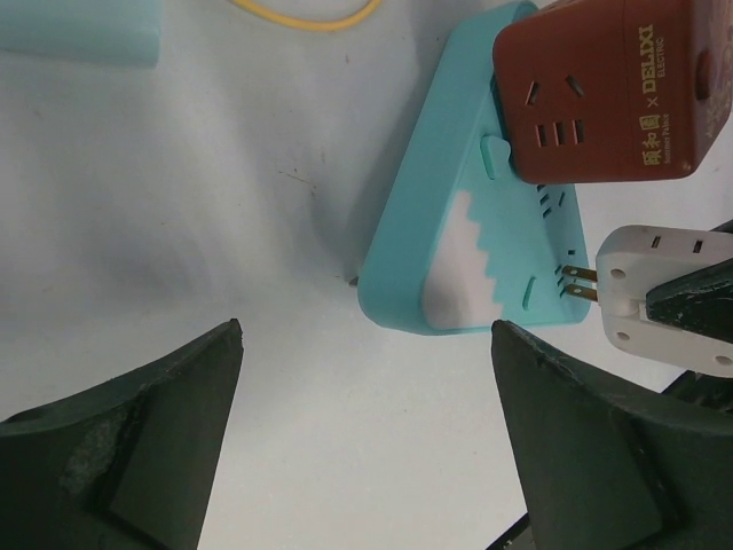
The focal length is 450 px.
Someone named the side of the red cube adapter that the pale blue power strip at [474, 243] is on and got it right. Which side did they name, left or right?
[A] left
[B] right
[A]
If the arm adds an item to the left end of the row formed by the red cube adapter and the pale blue power strip, which one does it go next to, the red cube adapter or the pale blue power strip?
[A] the red cube adapter
[B] the pale blue power strip
[B]
To open up the sideways distance to the teal charger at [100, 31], should the arm shift left or right as seen by the wrist camera?
[A] left
[B] right
[B]
Seen from the wrist camera, if the arm fetches the teal charger and brings it back to the gripper's starting point, is the trip back a move to the left?
[A] no
[B] yes
[A]
